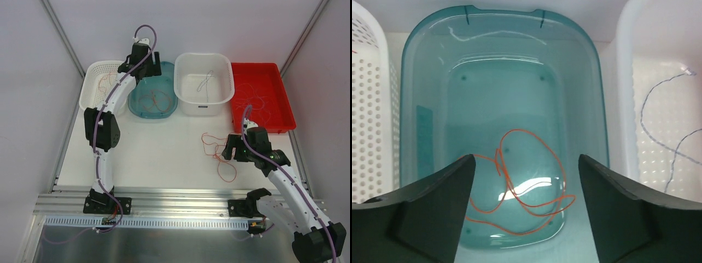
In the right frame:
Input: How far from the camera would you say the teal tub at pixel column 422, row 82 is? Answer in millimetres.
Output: about 279 mm
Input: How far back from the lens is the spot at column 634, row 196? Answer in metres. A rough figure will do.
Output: about 0.08 m
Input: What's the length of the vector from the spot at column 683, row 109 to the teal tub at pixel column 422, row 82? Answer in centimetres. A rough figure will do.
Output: about 44 cm
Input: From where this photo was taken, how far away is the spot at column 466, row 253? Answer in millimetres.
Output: about 317 mm
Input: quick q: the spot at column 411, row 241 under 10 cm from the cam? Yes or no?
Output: yes
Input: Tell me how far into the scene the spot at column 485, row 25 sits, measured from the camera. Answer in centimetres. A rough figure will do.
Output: about 29 cm
